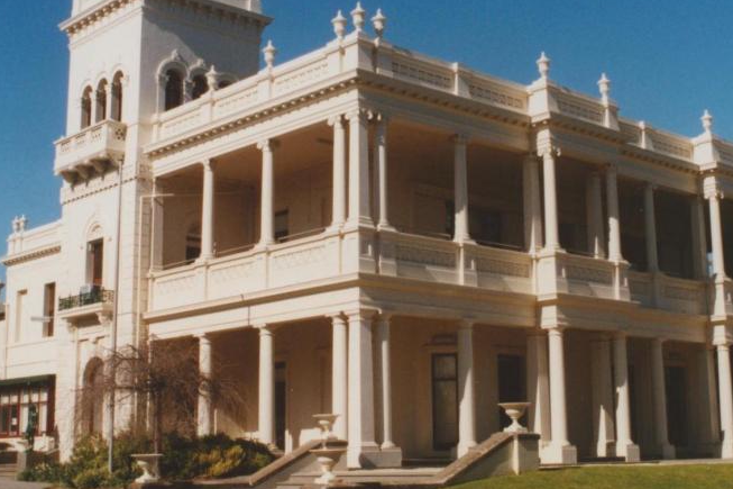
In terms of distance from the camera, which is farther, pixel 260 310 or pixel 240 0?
pixel 240 0

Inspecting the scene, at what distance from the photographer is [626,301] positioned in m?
32.4

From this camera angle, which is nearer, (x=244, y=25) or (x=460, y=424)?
(x=460, y=424)

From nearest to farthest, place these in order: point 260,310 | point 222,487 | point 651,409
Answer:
1. point 222,487
2. point 260,310
3. point 651,409

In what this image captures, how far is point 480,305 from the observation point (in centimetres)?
2916

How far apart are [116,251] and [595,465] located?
1481cm

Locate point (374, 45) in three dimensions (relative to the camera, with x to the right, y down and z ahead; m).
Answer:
(0.19, -4.93, 27.77)

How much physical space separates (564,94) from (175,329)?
509 inches

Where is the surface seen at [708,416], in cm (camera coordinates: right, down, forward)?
(1115, 559, 3662)

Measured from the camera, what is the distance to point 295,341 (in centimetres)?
3226

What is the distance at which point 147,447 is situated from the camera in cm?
2701

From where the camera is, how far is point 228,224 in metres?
35.0

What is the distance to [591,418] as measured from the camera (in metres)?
35.0

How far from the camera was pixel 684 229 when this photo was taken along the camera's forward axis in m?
42.2

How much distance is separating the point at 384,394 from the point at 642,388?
541 inches

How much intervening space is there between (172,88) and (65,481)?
12586mm

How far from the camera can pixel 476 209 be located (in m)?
35.3

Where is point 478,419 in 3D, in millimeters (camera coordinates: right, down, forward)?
(3191, 4965, 32127)

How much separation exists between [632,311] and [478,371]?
494 cm

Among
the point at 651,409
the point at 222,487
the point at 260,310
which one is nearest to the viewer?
the point at 222,487

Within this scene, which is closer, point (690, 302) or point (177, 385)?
point (177, 385)

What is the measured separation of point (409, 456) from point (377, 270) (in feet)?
21.4

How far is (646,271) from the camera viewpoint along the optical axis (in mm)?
38120
